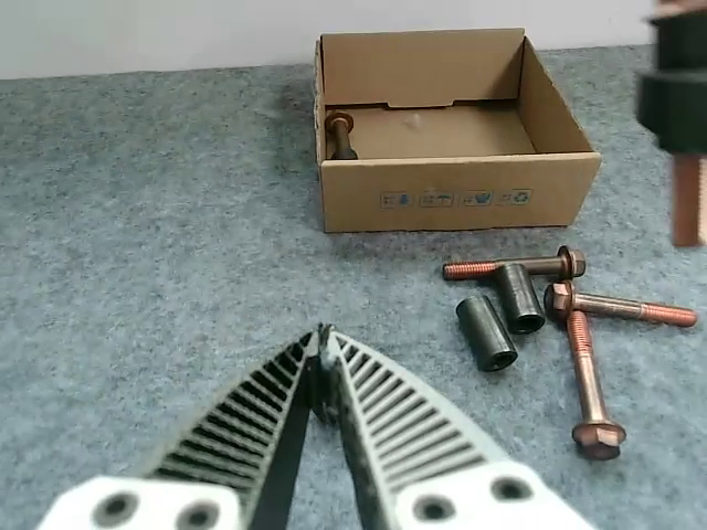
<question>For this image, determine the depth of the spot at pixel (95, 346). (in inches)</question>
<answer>9.7 in</answer>
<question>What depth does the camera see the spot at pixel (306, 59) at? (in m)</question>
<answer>0.440 m</answer>
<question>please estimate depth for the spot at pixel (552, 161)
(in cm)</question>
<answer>26.6 cm</answer>
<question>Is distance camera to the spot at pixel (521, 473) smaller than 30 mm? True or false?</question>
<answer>false</answer>
